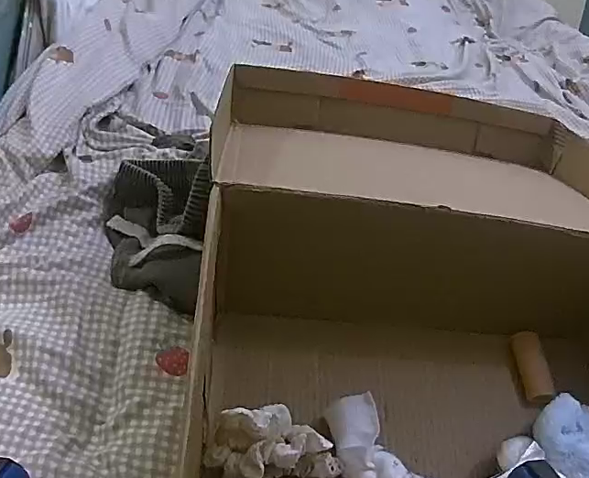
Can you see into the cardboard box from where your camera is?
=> Yes, the box is open and its inside is visible.
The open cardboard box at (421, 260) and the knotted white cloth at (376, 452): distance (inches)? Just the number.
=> 4.6
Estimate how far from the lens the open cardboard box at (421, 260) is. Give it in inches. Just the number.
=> 13.1
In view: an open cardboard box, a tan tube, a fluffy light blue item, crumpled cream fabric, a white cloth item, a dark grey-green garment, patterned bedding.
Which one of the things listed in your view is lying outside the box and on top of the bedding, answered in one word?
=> Garment
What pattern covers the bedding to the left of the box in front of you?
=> It has a small checked pattern with strawberries printed on it.
